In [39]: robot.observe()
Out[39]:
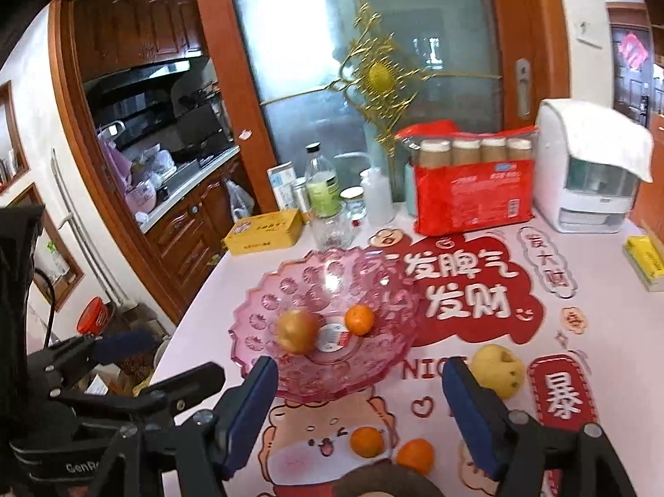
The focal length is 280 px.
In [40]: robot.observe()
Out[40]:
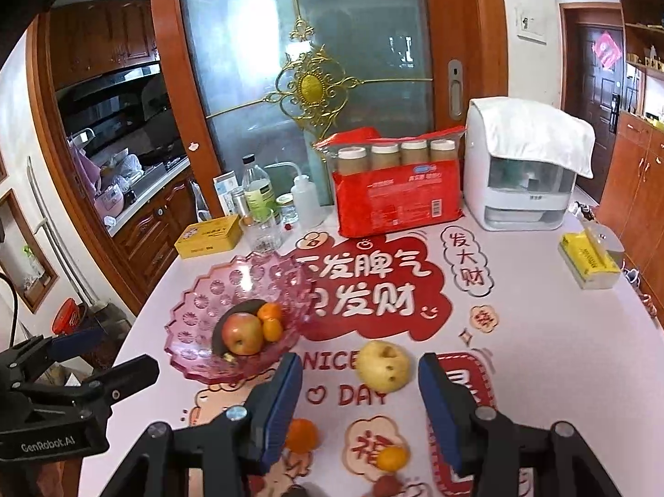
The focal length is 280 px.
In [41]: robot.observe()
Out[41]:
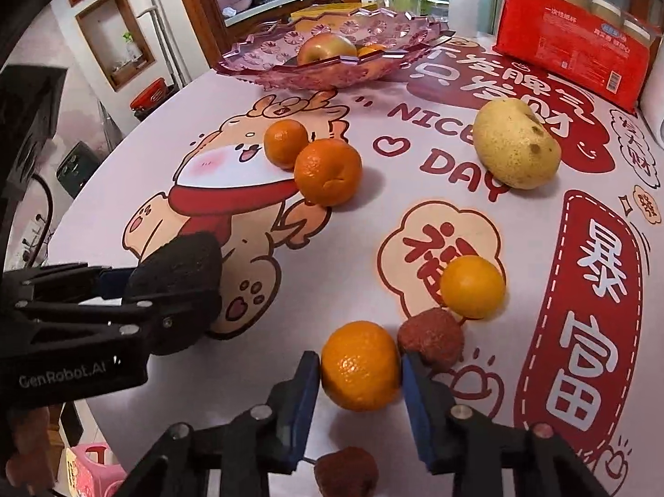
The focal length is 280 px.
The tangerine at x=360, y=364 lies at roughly 108 mm from the camera.
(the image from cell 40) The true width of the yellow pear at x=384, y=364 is 71 mm.
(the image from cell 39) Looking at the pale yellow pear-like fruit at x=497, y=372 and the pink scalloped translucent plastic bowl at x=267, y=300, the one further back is the pink scalloped translucent plastic bowl.
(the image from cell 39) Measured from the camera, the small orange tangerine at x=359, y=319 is 398 mm away.
